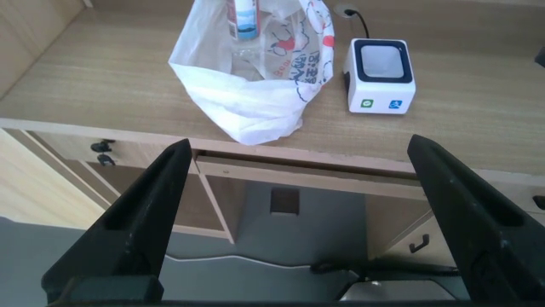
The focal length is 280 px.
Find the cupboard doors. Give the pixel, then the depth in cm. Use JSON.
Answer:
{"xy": [213, 199], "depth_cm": 70.2}

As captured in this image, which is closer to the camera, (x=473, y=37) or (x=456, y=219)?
(x=456, y=219)

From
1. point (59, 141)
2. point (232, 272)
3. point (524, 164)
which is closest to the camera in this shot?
point (524, 164)

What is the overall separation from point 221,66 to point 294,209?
738mm

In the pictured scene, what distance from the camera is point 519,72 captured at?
0.524 m

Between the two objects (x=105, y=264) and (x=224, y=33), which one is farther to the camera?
(x=224, y=33)

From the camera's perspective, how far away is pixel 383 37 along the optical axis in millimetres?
573

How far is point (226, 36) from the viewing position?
19.61 inches

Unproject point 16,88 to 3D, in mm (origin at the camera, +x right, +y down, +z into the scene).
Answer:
(-441, -125, 483)

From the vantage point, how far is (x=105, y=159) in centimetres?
50.1

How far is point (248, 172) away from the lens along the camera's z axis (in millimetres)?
535

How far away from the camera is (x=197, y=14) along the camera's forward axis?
1.458 ft

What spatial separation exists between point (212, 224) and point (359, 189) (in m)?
0.587

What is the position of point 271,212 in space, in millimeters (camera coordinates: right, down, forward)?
(-4, 207, 1114)

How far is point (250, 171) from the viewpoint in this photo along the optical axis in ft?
1.737

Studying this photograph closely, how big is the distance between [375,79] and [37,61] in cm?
60.4

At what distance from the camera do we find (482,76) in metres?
0.518

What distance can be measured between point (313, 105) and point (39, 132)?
485mm
